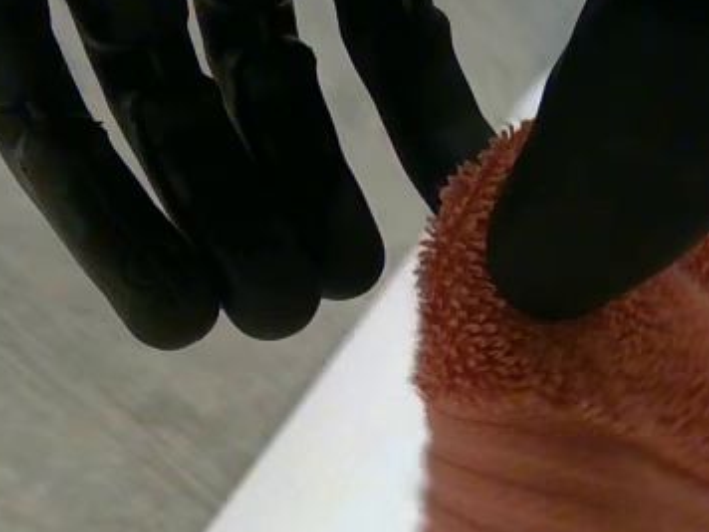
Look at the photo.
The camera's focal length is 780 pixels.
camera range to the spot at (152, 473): 69.2 cm
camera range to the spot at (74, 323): 67.4 cm
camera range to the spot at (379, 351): 73.8 cm
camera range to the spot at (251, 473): 73.4 cm
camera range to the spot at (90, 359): 67.7 cm
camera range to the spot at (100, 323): 68.5 cm
